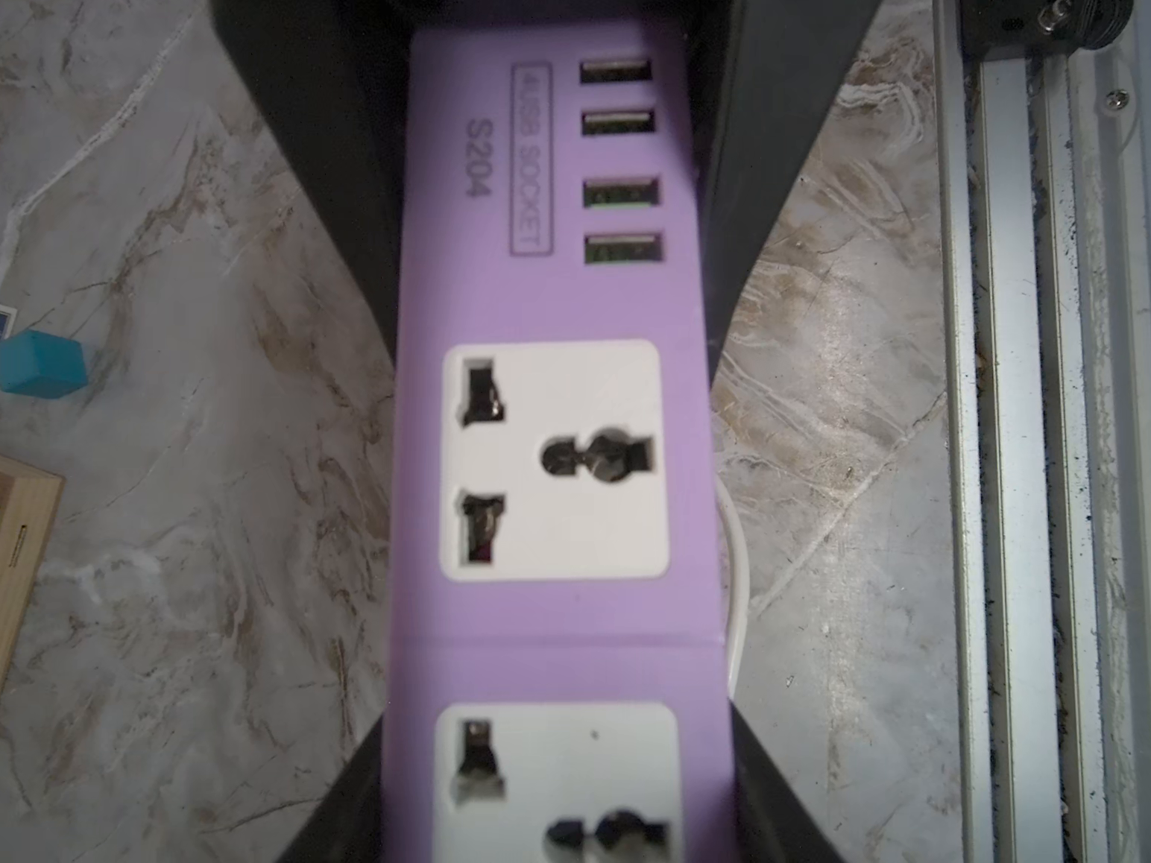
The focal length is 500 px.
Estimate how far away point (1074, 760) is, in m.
0.244
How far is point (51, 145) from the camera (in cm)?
34.8
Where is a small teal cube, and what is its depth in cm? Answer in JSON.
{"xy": [36, 358], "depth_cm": 30.4}
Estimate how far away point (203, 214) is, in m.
0.327
